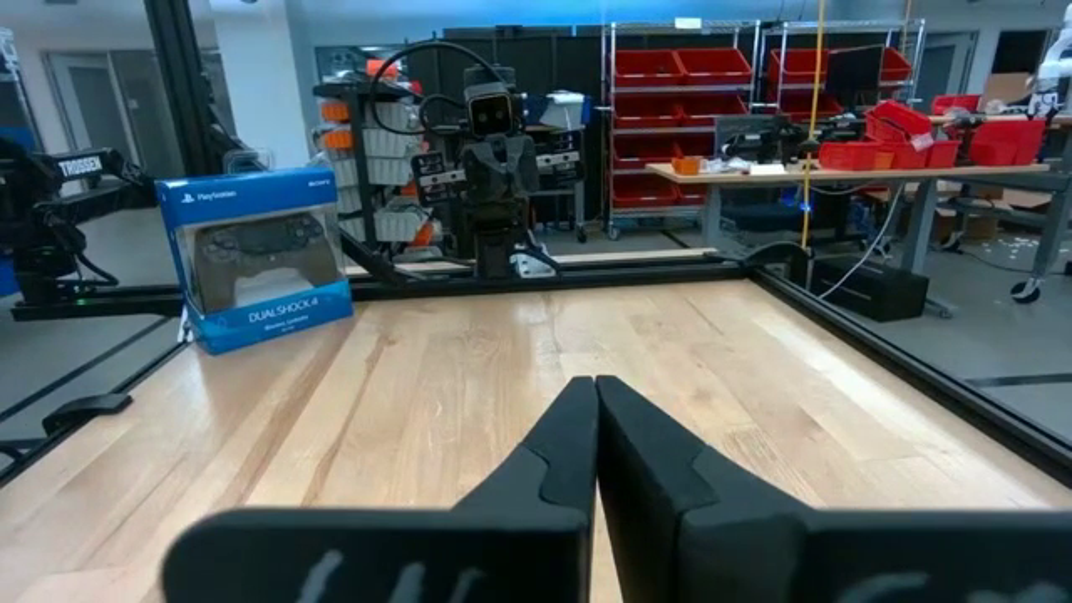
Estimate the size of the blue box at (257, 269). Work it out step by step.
Physical size ≈ 18.2 cm
Edges: (244, 174), (267, 339)
Apparent size = √((267 - 244)² + (339 - 174)²) = 167 px
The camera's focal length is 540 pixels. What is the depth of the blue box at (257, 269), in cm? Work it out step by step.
Distance = focal length · physical size / apparent size = 540 · 18.2 / 167 = 58.9 cm
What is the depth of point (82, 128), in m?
4.854
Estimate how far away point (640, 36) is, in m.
3.952
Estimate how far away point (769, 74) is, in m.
4.066
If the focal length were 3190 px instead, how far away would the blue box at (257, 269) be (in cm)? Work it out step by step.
Distance = focal length · physical size / apparent size = 3190 · 18.2 / 167 = 347.7 cm
